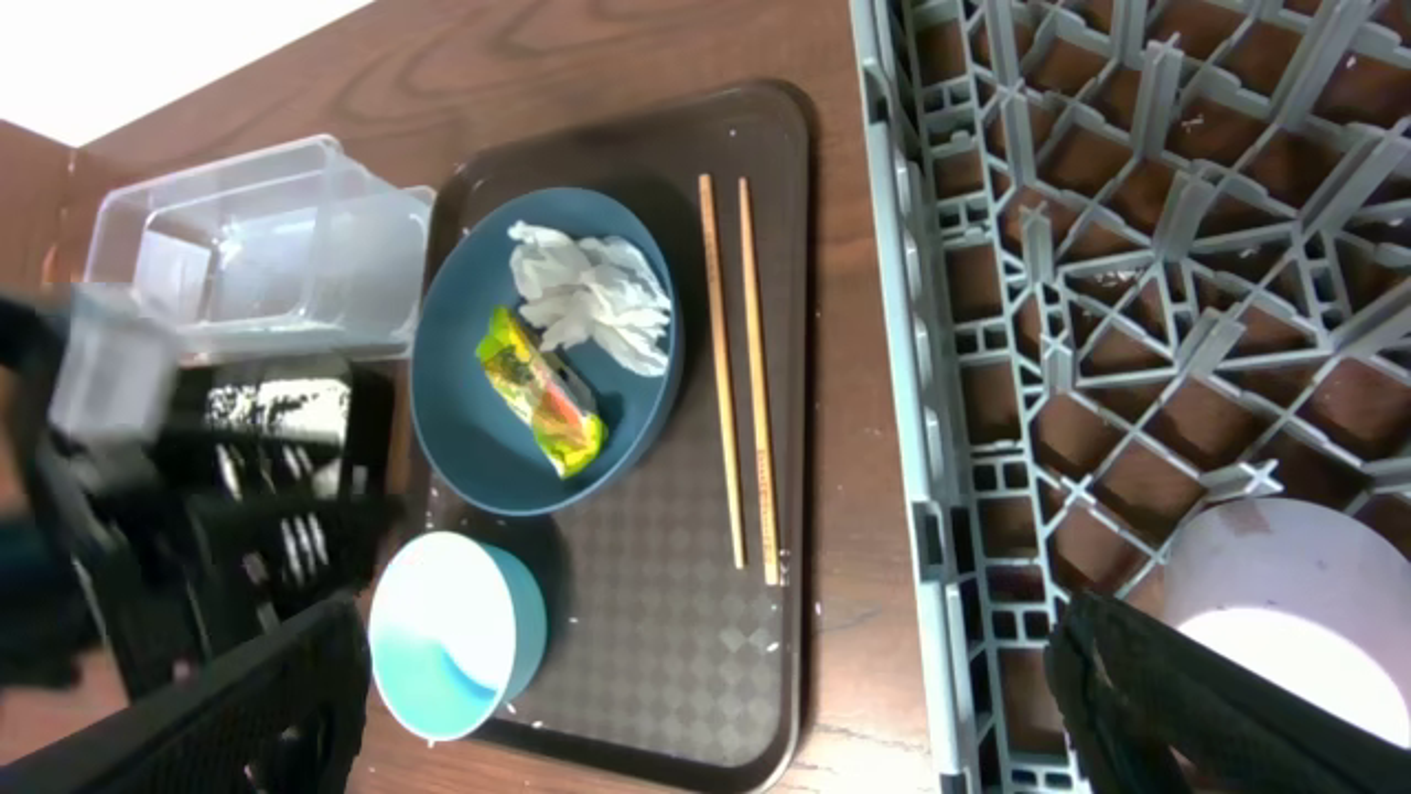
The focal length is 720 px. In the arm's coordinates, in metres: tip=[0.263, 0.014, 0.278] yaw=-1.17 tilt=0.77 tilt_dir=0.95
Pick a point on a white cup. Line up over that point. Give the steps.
White cup: pixel (1301, 607)
Going straight down, the gripper lands at: (936, 589)
Gap right in the image ≈ 0.104 m
Gap up in the image ≈ -0.002 m
Image right, in the arm's axes = (cos(yaw), sin(yaw)) = (cos(-1.17), sin(-1.17)) = (0.390, -0.921)
Image up, in the arm's axes = (-sin(yaw), cos(yaw)) = (0.921, 0.390)
Move = gap right × image right + gap up × image up = 0.104 × (0.390, -0.921) + (-0.002) × (0.921, 0.390) = (0.039, -0.097) m
New position = tip + move = (0.263, 0.014) + (0.039, -0.097) = (0.302, -0.083) m
Length of the move = √(0.039² + (-0.097)²) = 0.105 m
Lined up before moving (within 0.02 m)? 0.105 ≥ 0.02, so no
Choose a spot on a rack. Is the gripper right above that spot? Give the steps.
Rack: pixel (896, 263)
Going straight down, the gripper lands at: (936, 589)
Gap right in the image ≈ -0.007 m
Gap up in the image ≈ 0.126 m
Image right, in the arm's axes = (cos(yaw), sin(yaw)) = (cos(-1.17), sin(-1.17)) = (0.390, -0.921)
Image up, in the arm's axes = (-sin(yaw), cos(yaw)) = (0.921, 0.390)
Move = gap right × image right + gap up × image up = -0.007 × (0.390, -0.921) + 0.126 × (0.921, 0.390) = (0.113, 0.056) m
New position = tip + move = (0.263, 0.014) + (0.113, 0.056) = (0.376, 0.070) m
Length of the move = √(0.113² + 0.056²) = 0.126 m
Lined up (within 0.02 m)? 0.126 ≥ 0.02, so no
